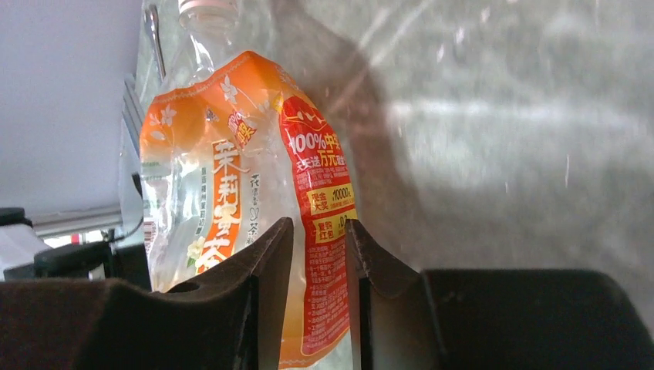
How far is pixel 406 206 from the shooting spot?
149 mm

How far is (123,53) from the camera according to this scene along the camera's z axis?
45.7 cm

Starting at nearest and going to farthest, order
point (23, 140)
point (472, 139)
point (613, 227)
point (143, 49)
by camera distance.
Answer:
1. point (613, 227)
2. point (472, 139)
3. point (143, 49)
4. point (23, 140)

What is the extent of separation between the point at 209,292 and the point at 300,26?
0.16 m

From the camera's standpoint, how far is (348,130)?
0.17 meters

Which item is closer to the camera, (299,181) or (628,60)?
(628,60)

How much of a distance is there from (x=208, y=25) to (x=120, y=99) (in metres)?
0.43

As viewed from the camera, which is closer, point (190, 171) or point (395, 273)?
point (395, 273)

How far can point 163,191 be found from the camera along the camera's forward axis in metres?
0.18

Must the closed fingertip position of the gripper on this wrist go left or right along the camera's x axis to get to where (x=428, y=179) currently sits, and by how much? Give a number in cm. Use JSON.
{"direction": "right", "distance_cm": 4.5}

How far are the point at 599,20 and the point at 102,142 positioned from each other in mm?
654

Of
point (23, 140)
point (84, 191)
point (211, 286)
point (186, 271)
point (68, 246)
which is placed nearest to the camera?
point (211, 286)

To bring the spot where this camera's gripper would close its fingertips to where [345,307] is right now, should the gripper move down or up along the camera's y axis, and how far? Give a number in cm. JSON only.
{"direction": "down", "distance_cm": 3.5}

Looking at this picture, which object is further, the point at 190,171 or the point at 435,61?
the point at 190,171

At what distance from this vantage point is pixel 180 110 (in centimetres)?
17.1

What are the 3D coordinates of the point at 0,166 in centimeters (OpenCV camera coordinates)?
(-49.0, -2.6, 48.8)

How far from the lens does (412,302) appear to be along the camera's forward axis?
3.6cm

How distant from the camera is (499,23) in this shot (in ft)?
0.37

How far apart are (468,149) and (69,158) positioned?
64.0 centimetres

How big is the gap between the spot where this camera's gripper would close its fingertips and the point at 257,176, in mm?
36

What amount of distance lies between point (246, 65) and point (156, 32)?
29.7cm

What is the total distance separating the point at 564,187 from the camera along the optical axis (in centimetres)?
10.3

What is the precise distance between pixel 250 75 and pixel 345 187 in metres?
0.07

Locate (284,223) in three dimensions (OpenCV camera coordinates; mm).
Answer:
(-19, 16, 131)

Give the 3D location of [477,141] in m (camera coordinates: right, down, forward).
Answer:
(0.053, -0.015, 0.122)

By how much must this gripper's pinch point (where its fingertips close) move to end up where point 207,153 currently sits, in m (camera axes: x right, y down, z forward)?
(-0.058, -0.034, 0.020)

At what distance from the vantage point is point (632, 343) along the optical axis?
3.0cm
